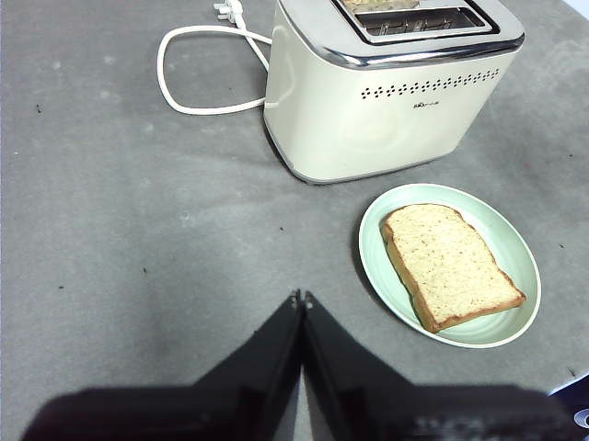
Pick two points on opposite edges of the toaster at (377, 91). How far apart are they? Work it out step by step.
Actual span ≈ 25.3 cm
Opposite edges: (266, 91), (491, 91)
Span in the image = 491 - 266 = 225 px
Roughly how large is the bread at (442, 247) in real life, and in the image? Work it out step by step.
Actual span ≈ 13.7 cm
Opposite edges: (422, 204), (476, 316)
Span in the image = √((476 - 422)² + (316 - 204)²) = 124 px
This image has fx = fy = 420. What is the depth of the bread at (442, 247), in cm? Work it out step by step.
Depth = focal length × actual span / span in the image = 420 × 13.7 / 124 = 46.4 cm
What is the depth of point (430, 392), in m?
0.056
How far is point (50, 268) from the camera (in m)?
0.396
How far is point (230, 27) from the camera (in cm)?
67.3
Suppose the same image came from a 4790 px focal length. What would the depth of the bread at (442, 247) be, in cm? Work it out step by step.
Depth = focal length × actual span / span in the image = 4790 × 13.7 / 124 = 529.2 cm
